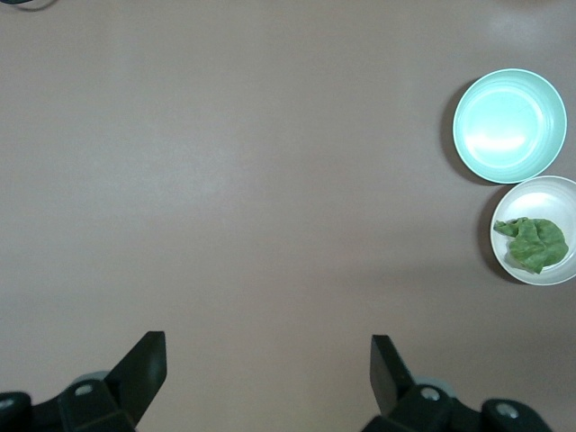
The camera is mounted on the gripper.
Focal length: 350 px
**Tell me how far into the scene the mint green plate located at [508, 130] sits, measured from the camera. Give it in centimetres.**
62.6

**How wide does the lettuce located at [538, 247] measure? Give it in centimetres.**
9.3

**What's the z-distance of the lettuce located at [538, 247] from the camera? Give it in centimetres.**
61.6

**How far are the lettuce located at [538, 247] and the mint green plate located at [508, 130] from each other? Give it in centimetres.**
21.5

